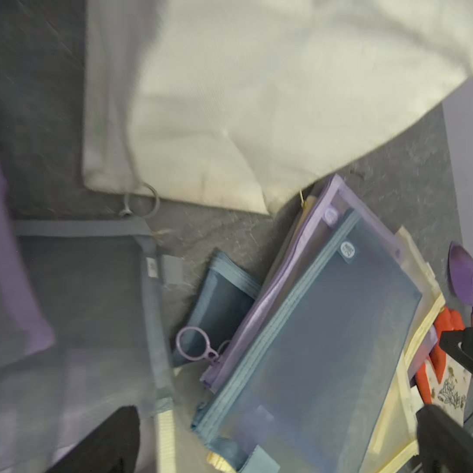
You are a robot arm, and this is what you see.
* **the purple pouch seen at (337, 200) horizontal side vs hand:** right
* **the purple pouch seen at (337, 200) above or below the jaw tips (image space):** above
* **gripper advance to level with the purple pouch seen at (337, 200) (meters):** 0.226
